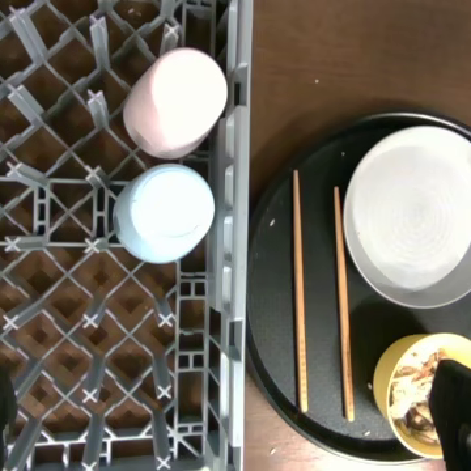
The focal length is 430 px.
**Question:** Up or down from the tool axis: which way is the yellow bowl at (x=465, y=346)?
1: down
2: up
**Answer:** 1

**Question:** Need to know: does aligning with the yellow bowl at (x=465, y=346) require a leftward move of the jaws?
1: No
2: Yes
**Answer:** 1

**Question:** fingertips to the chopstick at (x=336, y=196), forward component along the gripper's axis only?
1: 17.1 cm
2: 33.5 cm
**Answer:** 2

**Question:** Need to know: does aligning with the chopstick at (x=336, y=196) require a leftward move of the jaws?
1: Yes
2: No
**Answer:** 2

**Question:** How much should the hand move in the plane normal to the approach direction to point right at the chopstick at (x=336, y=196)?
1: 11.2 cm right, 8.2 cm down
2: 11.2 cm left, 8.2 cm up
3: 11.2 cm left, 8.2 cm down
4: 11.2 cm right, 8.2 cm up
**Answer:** 1

